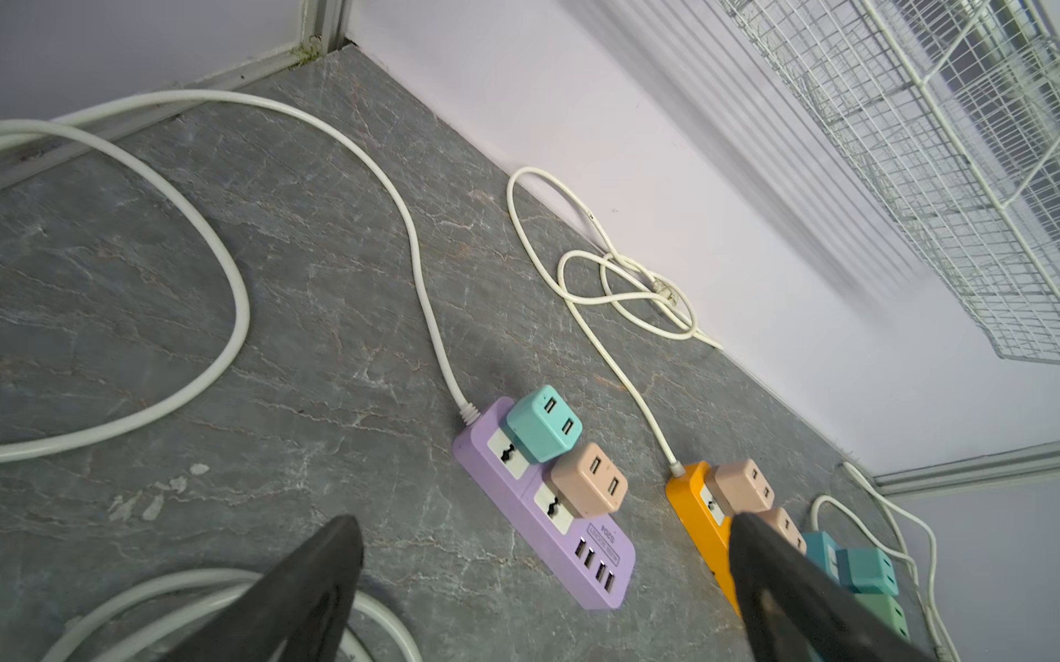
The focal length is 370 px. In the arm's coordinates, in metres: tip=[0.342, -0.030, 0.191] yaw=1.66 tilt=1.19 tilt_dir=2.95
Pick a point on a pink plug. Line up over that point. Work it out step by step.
Pink plug: pixel (589, 480)
Spot straight below the gripper: (354, 586)
Error right in the image ≈ 0.114 m
Error up in the image ≈ 0.054 m
Image right, in the arm's axes = (cos(yaw), sin(yaw)) = (cos(1.66), sin(1.66)) = (-0.089, 0.996)
Image up, in the arm's axes = (-sin(yaw), cos(yaw)) = (-0.996, -0.089)
Move = error right × image right + error up × image up = 0.114 × (-0.089, 0.996) + 0.054 × (-0.996, -0.089) = (-0.064, 0.109) m
New position = tip + move = (0.342, -0.030) + (-0.064, 0.109) = (0.278, 0.079) m
Distance to move = √((-0.064)² + 0.109²) = 0.126 m
Lined up before moving (within 0.02 m)? 0.126 ≥ 0.02, so no
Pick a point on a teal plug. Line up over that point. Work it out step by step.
Teal plug: pixel (544, 422)
Spot straight below the gripper: (354, 586)
Error right in the image ≈ 0.079 m
Error up in the image ≈ 0.083 m
Image right, in the arm's axes = (cos(yaw), sin(yaw)) = (cos(1.66), sin(1.66)) = (-0.089, 0.996)
Image up, in the arm's axes = (-sin(yaw), cos(yaw)) = (-0.996, -0.089)
Move = error right × image right + error up × image up = 0.079 × (-0.089, 0.996) + 0.083 × (-0.996, -0.089) = (-0.090, 0.071) m
New position = tip + move = (0.342, -0.030) + (-0.090, 0.071) = (0.252, 0.041) m
Distance to move = √((-0.090)² + 0.071²) = 0.115 m
Lined up before moving (within 0.02 m)? 0.115 ≥ 0.02, so no
